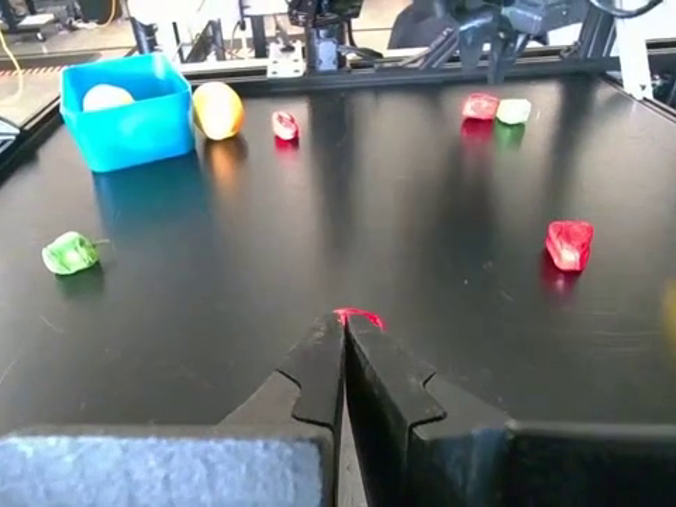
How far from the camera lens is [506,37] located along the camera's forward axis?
0.444m

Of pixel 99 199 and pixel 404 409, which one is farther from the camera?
pixel 99 199

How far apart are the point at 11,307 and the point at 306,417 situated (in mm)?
304

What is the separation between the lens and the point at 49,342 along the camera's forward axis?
0.256 metres

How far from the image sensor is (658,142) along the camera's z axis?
17.64 inches

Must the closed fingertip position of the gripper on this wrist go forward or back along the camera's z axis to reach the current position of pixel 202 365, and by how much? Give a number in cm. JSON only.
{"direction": "forward", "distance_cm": 13.4}

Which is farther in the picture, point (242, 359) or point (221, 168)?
point (221, 168)

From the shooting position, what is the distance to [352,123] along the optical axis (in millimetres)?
510

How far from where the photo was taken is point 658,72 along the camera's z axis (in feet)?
2.031

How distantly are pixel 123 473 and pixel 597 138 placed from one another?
0.520m

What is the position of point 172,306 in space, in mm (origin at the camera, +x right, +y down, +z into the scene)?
(-105, 33, 281)

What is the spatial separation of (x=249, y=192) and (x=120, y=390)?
0.211 meters

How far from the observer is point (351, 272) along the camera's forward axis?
0.307 m

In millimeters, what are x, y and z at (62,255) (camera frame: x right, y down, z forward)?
(-195, 2, 308)

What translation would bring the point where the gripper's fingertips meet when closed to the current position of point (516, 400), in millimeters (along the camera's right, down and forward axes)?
(84, 52, 117)

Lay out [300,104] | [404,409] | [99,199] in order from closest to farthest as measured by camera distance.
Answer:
[404,409], [99,199], [300,104]

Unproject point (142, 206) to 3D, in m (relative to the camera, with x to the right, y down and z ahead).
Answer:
(-0.168, -0.041, 0.381)

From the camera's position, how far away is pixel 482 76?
0.606 meters

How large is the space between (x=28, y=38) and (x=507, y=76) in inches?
199.18

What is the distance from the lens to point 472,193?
385 mm

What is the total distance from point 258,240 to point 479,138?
0.259 meters

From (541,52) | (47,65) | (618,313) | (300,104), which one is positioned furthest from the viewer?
(47,65)

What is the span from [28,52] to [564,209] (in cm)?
467.9

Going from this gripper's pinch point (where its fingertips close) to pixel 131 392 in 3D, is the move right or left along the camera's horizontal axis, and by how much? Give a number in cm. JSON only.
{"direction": "left", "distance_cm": 10.9}

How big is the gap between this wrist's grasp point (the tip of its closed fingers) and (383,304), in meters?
0.174

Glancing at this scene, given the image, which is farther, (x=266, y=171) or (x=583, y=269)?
(x=266, y=171)

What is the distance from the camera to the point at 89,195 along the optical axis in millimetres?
400
